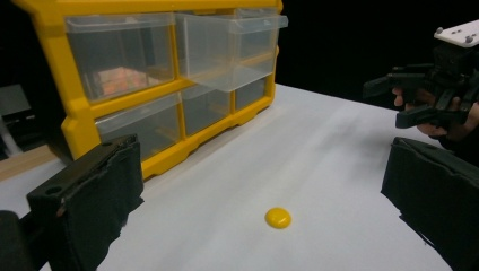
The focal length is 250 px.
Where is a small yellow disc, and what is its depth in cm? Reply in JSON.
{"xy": [278, 217], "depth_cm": 27.7}
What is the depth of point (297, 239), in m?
0.259
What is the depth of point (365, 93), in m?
0.379
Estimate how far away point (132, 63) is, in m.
0.272
